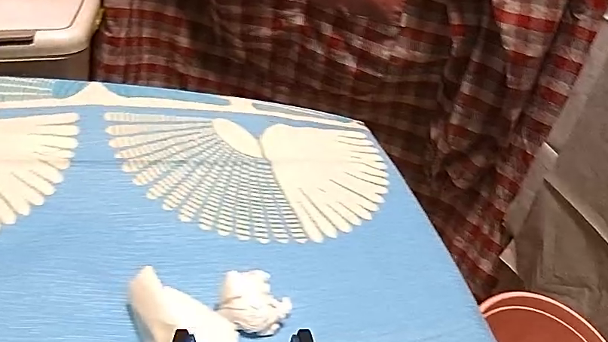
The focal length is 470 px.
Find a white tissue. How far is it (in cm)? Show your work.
Position in the image: (245, 302)
Endpoints: (224, 278), (280, 324)
Apparent span = √((280 - 224)² + (324 - 278)²) = 72 px
Actual span ≈ 4.5 cm
Distance from the camera = focal length · actual span / apparent span = 470 · 4.5 / 72 = 29.4 cm
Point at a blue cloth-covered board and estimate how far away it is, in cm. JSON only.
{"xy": [3, 340], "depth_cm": 23.8}
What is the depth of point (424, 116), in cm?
65.7
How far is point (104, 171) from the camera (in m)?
0.360
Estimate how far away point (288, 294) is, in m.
0.313
